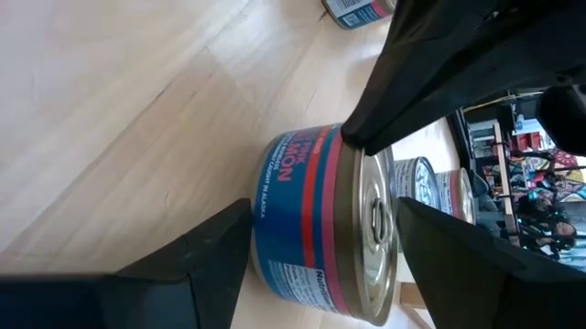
The side offset from the fingertips to the tin seen at <456, 197> works out to 18 centimetres to the right.
For the fingertips to be even with the tin seen at <456, 197>, the arm must advance 22 centimetres.
The distance from the camera to the can seen at <324, 242> comes out to 10 centimetres.
